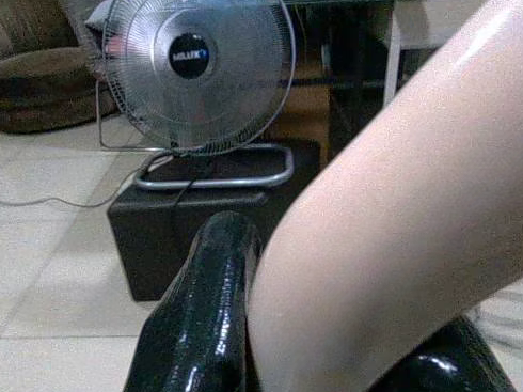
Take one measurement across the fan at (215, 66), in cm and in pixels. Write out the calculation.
True span ≈ 43.5 cm
Edges: (106, 66), (294, 66)
Span in pixels = 294 - 106 = 188 px
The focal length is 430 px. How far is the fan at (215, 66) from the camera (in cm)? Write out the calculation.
Distance from the camera = focal length · true span / span in pixels = 430 · 43.5 / 188 = 99.5 cm
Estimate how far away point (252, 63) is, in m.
0.942
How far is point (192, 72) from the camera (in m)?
0.951
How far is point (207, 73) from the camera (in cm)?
94.8
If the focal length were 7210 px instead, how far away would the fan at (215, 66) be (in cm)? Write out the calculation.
Distance from the camera = focal length · true span / span in pixels = 7210 · 43.5 / 188 = 1668.3 cm
